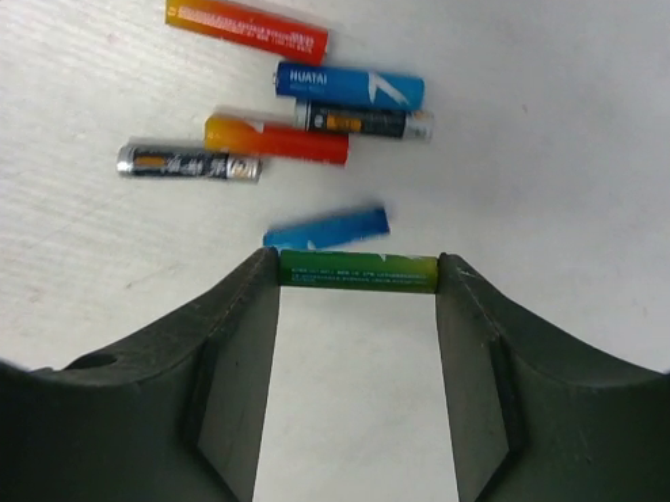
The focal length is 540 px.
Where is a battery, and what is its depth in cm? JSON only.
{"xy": [313, 116], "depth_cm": 15.6}
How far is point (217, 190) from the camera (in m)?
0.18
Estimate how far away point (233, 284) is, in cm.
11.3
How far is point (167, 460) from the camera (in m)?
0.06
